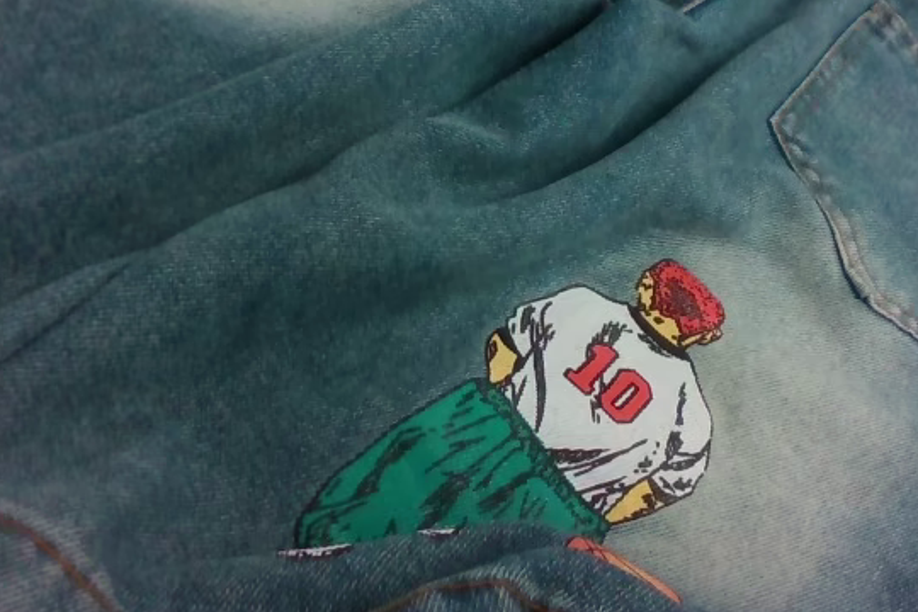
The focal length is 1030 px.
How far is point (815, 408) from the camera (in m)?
0.278
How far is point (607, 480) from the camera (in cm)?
23.9
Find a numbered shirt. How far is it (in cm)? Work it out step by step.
Position in the image: (606, 395)
Edges: (541, 300), (683, 495)
Apparent size = sqrt((683 - 541)^2 + (495 - 300)^2) = 241 px
Physical size: about 5.7 cm
Distance from the camera = focal length * physical size / apparent size = 1030 * 5.7 / 241 = 24.4 cm
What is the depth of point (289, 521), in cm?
20.4
